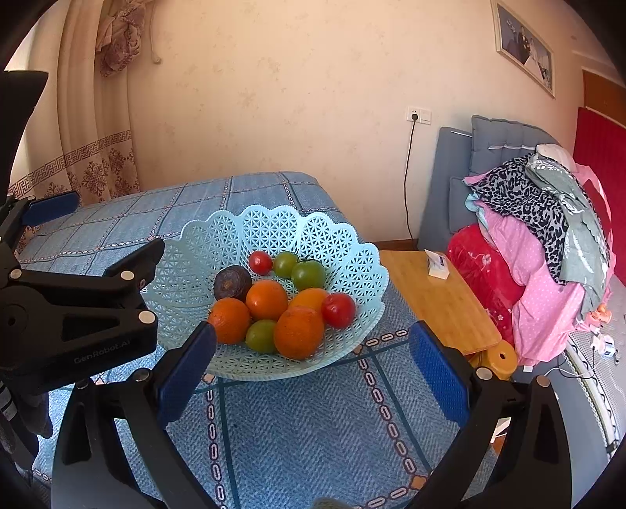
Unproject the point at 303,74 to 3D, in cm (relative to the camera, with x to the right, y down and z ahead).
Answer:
(-3.2, -86.9, 90.9)

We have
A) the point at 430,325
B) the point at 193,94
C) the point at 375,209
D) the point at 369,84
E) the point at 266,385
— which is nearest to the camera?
the point at 266,385

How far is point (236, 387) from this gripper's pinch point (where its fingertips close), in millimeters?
90

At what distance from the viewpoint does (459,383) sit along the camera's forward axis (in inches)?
2.42

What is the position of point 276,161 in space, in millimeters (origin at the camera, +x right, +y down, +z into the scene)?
(-173, -480, 1146)

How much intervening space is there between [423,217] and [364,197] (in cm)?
48.0

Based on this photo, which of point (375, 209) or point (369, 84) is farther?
point (375, 209)

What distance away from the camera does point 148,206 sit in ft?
1.445

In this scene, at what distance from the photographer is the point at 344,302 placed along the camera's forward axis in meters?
0.181

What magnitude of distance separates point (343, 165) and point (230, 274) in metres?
1.151

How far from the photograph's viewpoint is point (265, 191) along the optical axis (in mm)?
451

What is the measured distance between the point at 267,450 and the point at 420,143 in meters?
1.507

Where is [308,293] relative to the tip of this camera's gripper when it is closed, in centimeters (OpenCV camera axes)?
(-0.2, -0.5, 7.3)

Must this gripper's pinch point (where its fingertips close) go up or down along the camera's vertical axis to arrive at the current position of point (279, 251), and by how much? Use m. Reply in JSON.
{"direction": "up", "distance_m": 0.043}

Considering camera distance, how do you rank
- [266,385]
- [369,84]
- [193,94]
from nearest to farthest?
[266,385] → [193,94] → [369,84]

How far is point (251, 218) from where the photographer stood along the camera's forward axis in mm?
284

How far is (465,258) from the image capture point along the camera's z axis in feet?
3.597

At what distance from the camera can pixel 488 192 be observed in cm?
99.8

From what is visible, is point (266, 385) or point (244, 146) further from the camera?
point (244, 146)

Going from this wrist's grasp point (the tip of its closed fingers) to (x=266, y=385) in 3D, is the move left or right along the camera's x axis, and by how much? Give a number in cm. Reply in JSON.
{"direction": "left", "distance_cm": 3.5}

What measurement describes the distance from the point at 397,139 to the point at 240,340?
134.7 centimetres

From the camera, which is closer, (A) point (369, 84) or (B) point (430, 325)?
(B) point (430, 325)

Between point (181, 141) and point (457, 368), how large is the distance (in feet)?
4.255

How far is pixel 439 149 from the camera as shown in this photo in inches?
47.36

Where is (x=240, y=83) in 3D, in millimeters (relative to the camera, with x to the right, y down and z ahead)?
(-331, -810, 882)

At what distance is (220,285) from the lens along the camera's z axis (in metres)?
0.213

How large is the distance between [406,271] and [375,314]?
2.944 ft
